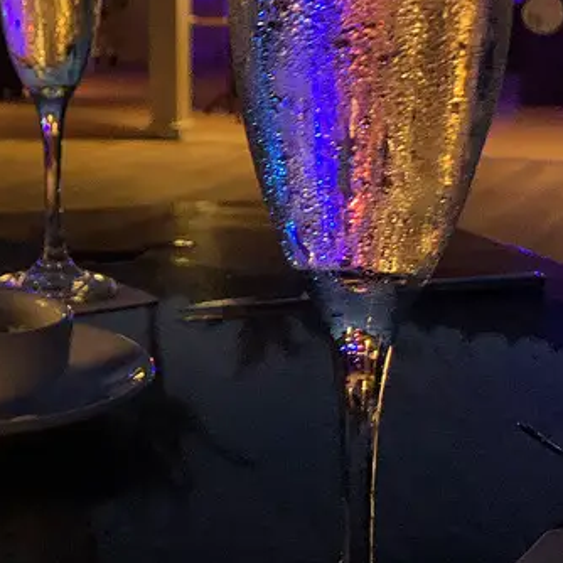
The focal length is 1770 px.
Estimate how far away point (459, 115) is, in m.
0.481
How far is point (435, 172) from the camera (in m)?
0.482
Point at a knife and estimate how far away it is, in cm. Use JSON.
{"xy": [300, 299], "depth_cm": 82.1}
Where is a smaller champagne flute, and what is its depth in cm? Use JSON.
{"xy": [51, 34], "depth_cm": 90.8}
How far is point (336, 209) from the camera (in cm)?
48.2
